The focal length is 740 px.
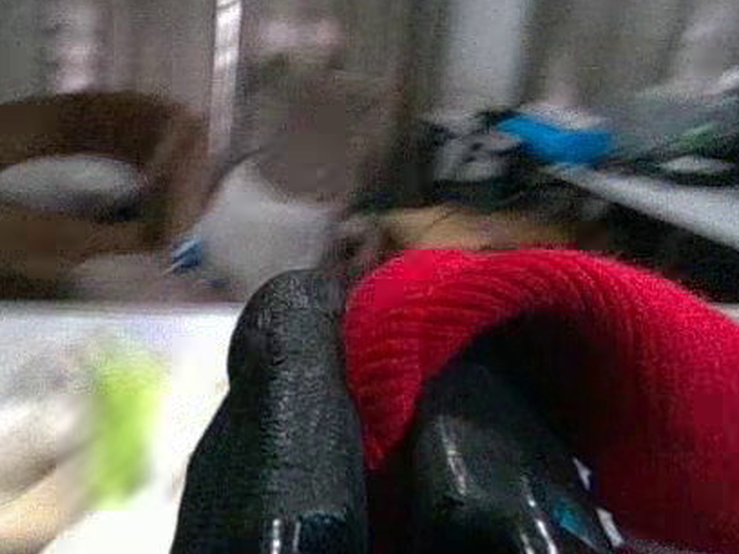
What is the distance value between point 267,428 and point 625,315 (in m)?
0.036

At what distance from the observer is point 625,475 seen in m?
0.077

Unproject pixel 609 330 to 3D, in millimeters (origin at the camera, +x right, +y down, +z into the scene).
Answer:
(23, 5, 73)

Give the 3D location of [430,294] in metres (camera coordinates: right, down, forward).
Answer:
(0.006, 0.002, 0.071)

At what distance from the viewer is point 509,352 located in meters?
0.076

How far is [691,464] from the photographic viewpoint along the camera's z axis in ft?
0.247

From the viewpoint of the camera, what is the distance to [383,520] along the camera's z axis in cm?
6.5

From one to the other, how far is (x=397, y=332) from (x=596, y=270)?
0.020 metres

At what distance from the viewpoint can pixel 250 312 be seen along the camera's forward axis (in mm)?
77

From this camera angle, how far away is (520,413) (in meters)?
0.068

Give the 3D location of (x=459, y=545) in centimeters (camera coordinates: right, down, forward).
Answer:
(0.7, 2.1, 5.9)

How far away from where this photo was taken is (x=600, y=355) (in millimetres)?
74

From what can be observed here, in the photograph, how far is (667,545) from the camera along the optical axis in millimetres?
78

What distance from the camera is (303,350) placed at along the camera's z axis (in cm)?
6.8
